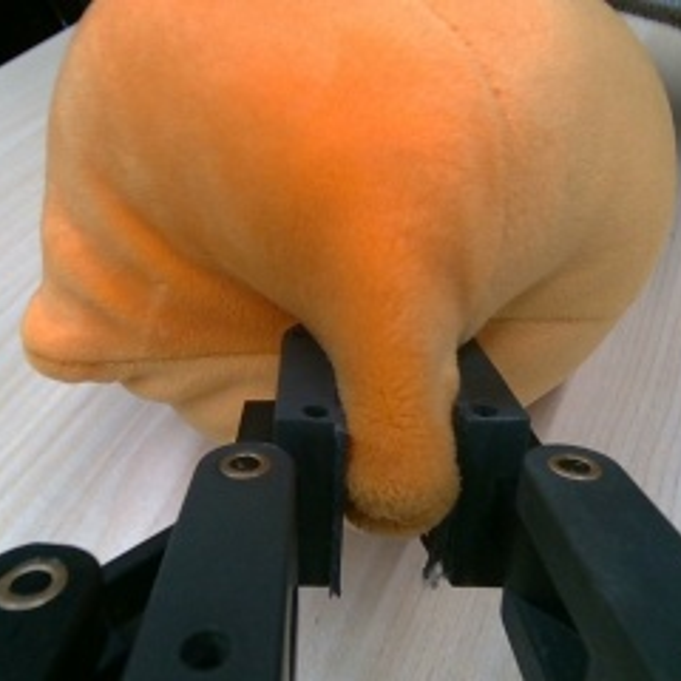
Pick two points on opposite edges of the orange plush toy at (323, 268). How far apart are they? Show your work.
Physical span ≈ 10.2 cm
Edges: (43, 268), (651, 268)
Span in pixels = 651 - 43 = 608 px
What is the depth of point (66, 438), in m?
0.183
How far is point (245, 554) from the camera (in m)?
0.058
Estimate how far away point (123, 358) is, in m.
0.109
